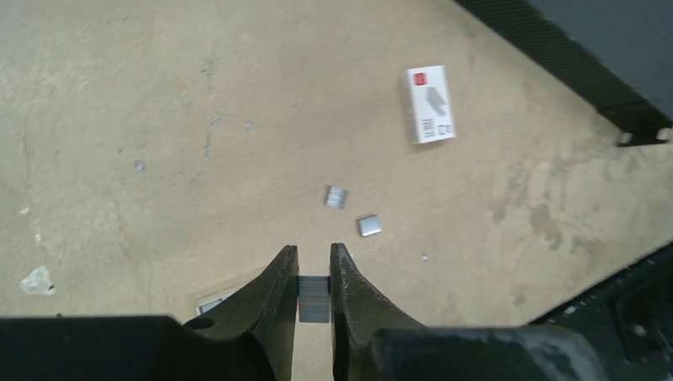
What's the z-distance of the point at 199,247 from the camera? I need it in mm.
Measured from the camera, the point at 199,247 is 233 millimeters away.
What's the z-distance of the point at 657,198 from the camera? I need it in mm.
Measured from the camera, the point at 657,198 is 372 millimeters away.
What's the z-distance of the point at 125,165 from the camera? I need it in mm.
Measured from the camera, the point at 125,165 is 218 millimeters away.
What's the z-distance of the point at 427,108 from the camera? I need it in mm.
Measured from the camera, the point at 427,108 is 265 millimeters away.
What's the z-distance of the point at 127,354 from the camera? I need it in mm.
Measured from the camera, the point at 127,354 is 32 millimeters away.
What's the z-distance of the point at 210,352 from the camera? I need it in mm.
Measured from the camera, the point at 210,352 is 44 millimeters away.
